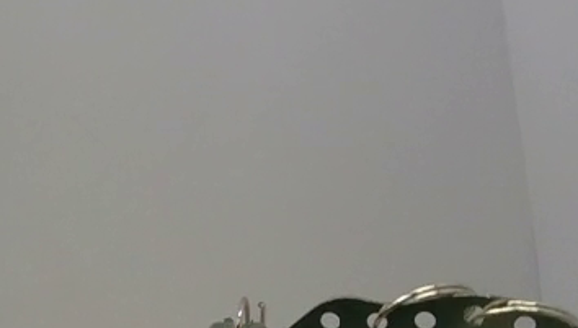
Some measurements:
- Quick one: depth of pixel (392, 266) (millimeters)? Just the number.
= 780
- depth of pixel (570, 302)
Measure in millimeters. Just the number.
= 739
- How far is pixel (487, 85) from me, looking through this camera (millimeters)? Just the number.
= 738
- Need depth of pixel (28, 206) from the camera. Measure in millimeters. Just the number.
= 697
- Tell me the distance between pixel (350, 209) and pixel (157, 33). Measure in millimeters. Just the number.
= 268
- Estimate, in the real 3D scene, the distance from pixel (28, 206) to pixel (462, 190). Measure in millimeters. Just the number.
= 451
